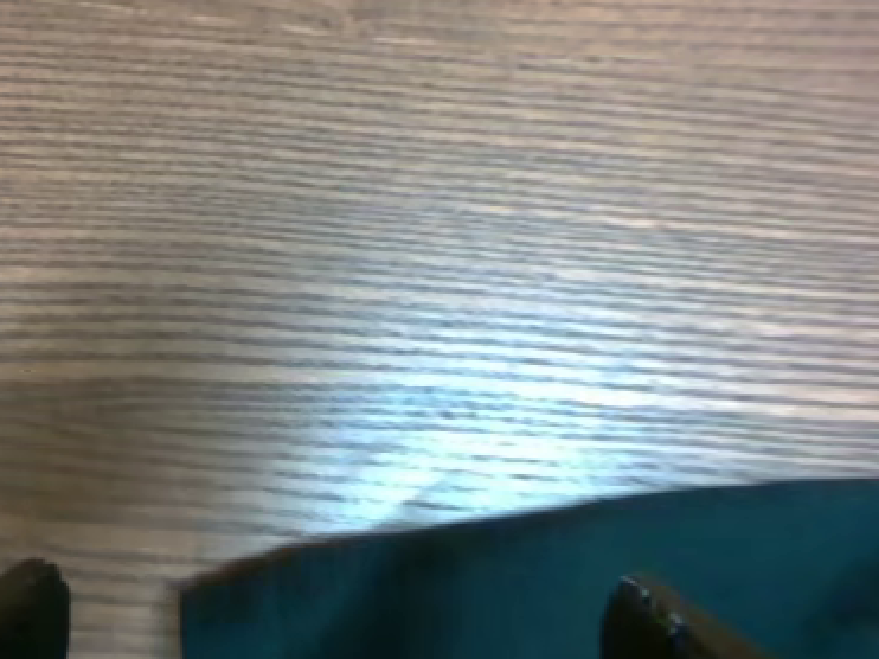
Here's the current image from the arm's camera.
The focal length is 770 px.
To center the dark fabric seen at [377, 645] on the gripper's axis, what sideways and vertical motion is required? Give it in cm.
0.8 cm right, 5.0 cm down

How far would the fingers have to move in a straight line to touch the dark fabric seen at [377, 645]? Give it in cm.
~6.4 cm

